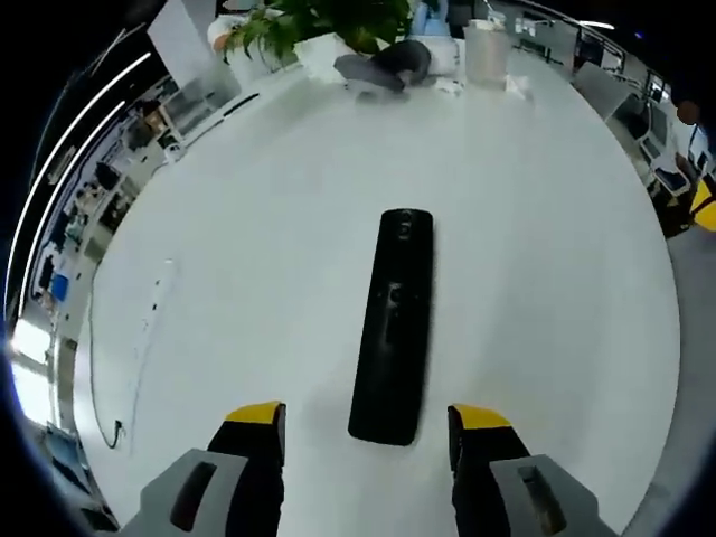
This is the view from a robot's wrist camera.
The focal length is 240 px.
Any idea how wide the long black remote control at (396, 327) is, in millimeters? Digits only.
37
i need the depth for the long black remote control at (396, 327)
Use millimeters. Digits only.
131
